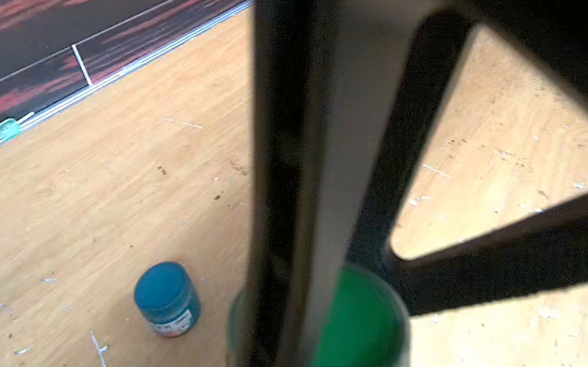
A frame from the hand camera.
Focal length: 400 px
Prompt: Which object has the greater depth, the spot at (50, 22) or the spot at (96, 304)?
Response: The spot at (50, 22).

Prompt: How far back from the lens is the spot at (205, 314), in m? A rough figure will do.
Response: 0.28 m.

Prompt: The spot at (134, 355) closer than the spot at (27, 215)? (Y/N)
Response: Y.

Prompt: distance camera the spot at (77, 129)
(Unit: m) A rough figure will do.
Response: 0.43 m.

